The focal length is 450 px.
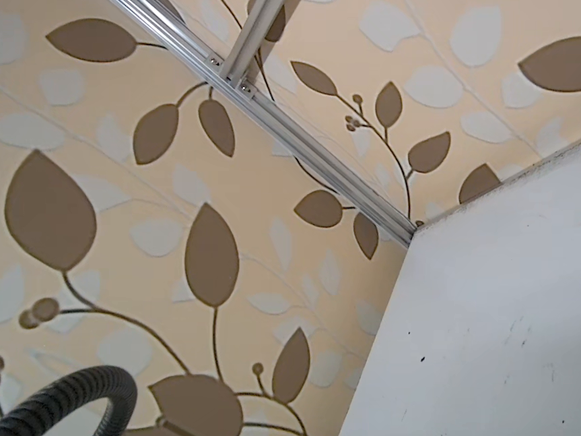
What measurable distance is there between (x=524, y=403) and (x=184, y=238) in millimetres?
523

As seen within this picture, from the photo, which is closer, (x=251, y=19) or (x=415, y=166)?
(x=251, y=19)

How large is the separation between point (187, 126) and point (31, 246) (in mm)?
277

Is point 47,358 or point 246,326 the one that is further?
point 246,326

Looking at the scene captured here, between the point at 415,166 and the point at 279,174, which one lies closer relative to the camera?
the point at 415,166

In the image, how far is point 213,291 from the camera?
0.717 metres

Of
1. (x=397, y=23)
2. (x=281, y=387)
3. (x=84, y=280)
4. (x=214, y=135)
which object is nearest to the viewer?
(x=397, y=23)

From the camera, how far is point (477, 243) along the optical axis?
0.616 m

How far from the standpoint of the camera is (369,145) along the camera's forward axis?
29.18 inches

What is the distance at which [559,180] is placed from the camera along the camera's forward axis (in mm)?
531

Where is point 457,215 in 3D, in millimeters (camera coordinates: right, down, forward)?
(285, -5, 725)

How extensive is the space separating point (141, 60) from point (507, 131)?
0.582 meters

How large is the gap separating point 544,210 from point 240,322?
18.33 inches

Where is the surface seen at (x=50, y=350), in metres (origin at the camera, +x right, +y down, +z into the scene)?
(-0.282, 0.152, 0.610)

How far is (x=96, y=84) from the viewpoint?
75.0cm

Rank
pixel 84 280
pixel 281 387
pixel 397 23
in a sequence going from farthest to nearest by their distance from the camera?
pixel 281 387
pixel 84 280
pixel 397 23

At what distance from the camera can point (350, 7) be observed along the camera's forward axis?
0.601 metres

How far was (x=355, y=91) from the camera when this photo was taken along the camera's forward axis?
68.7 cm

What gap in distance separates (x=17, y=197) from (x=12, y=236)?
0.049 m

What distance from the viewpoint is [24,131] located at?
686mm

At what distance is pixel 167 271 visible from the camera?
0.699 metres

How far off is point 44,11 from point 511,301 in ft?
2.471

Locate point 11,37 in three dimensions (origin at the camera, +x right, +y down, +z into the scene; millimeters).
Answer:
(-369, -227, 723)
